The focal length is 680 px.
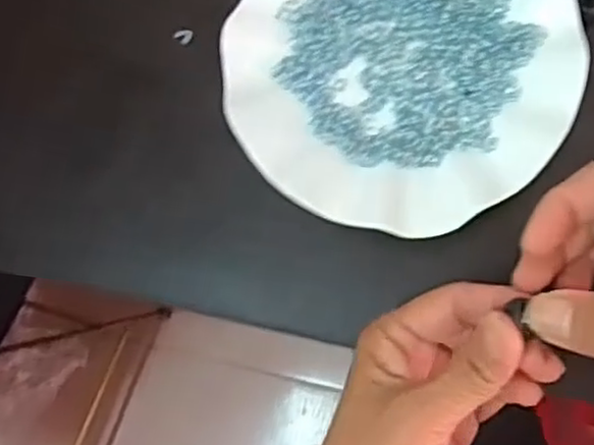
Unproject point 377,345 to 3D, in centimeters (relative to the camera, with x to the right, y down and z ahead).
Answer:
(3.5, 4.9, 29.2)

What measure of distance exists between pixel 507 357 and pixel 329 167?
0.446 feet

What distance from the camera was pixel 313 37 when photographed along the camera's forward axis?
0.36 metres

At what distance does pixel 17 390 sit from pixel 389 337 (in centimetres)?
95.2

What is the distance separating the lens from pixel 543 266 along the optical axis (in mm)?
260

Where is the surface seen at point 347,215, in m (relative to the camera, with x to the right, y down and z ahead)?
(0.026, -0.005, 0.333)

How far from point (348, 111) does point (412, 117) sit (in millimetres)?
34

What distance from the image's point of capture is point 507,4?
339mm

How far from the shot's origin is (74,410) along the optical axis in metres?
1.16

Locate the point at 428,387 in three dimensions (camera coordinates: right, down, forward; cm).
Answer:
(5.2, 6.2, 26.8)

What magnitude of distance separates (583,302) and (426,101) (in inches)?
5.94

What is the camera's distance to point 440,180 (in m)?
0.33

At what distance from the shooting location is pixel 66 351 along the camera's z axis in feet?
3.80

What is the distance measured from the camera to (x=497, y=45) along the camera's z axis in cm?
33.4

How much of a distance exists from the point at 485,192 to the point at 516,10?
104 millimetres

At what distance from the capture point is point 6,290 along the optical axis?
0.78 metres

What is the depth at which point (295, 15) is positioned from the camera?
1.204 feet
